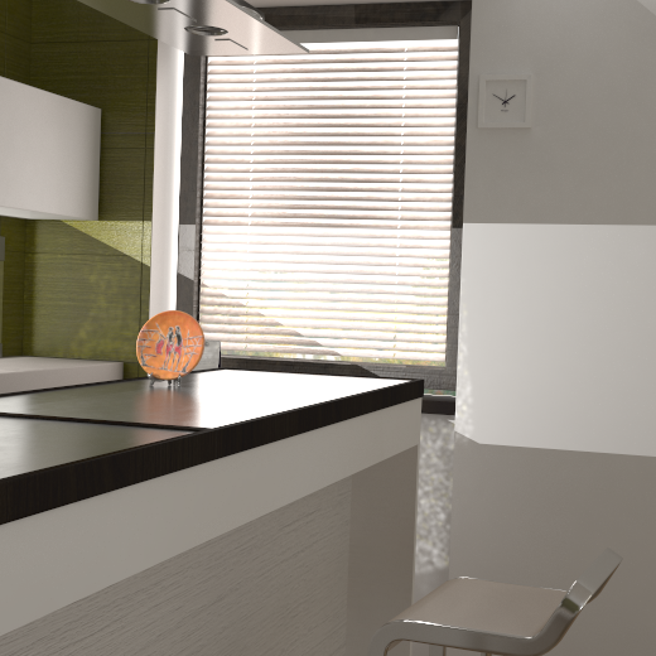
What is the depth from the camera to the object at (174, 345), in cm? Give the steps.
Opposite edges: (169, 310), (169, 380)
True size parallel to the image plane ~ 18.1 cm
Size in pixels = 380 - 310 = 70 px
Focal length ~ 1120 px
Depth = focal length * true size / size in pixels = 1120 * 18.1 / 70 = 289.6 cm
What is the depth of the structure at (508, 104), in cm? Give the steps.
Opposite edges: (479, 100), (532, 101)
True size parallel to the image plane ~ 18.2 cm
Size in pixels = sqrt((532 - 479)**2 + (101 - 100)**2) = 53 px
Depth = focal length * true size / size in pixels = 1120 * 18.2 / 53 = 384.6 cm
